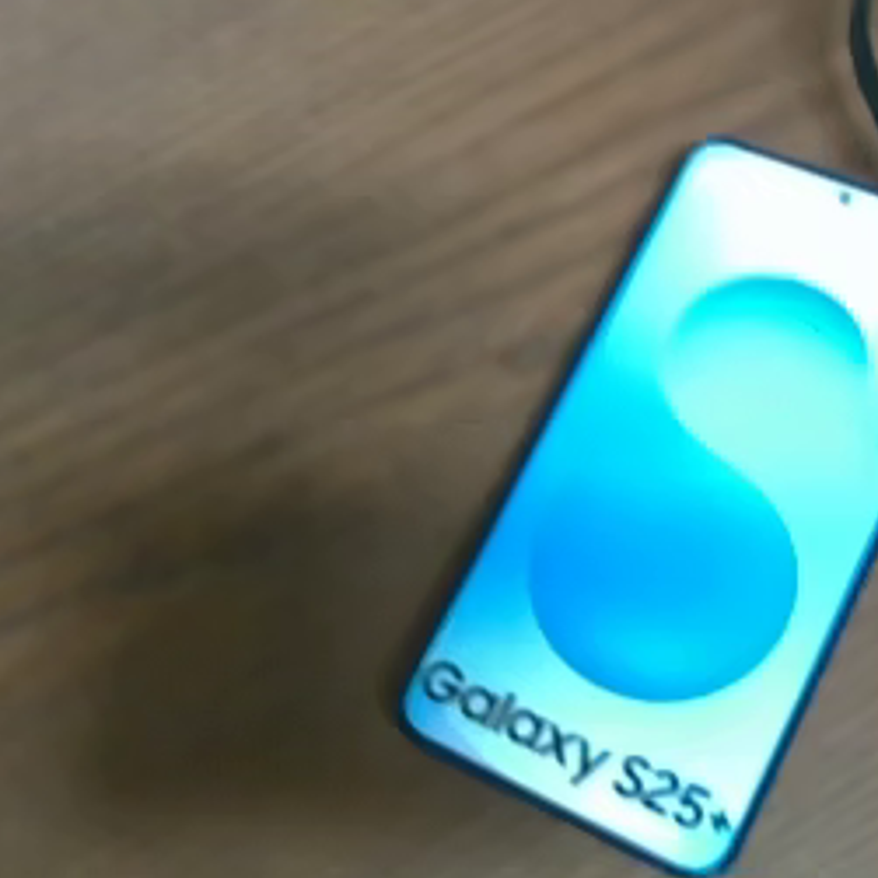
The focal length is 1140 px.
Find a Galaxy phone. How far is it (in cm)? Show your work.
Location: (624, 659)
Edges: (553, 805), (861, 188)
Size in pixels = √((861 - 553)² + (805 - 188)²) = 690 px
Real size ≈ 15.3 cm
Depth = focal length × real size / size in pixels = 1140 × 15.3 / 690 = 25.3 cm
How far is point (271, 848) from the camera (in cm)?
24.2
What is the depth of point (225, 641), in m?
0.26
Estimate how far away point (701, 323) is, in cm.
25.0
